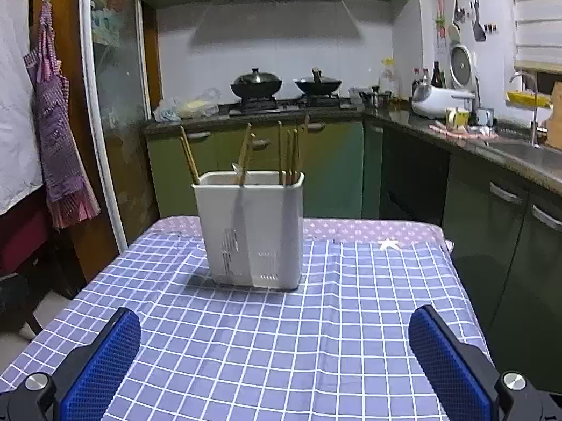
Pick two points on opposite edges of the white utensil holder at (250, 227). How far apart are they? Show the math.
Real span ~ 14.0 cm
Edge pixels: (201, 229), (301, 230)
Span in pixels = sqrt((301 - 201)**2 + (230 - 229)**2) = 100 px
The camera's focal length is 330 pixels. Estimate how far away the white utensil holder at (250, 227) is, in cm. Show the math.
Distance from the camera = focal length * real span / span in pixels = 330 * 14.0 / 100 = 46.2 cm
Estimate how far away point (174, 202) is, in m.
1.990
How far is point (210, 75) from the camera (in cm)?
217.1
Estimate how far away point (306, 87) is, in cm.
196.4
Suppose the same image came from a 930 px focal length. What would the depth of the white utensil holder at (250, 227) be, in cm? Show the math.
Distance from the camera = focal length * real span / span in pixels = 930 * 14.0 / 100 = 130.2 cm
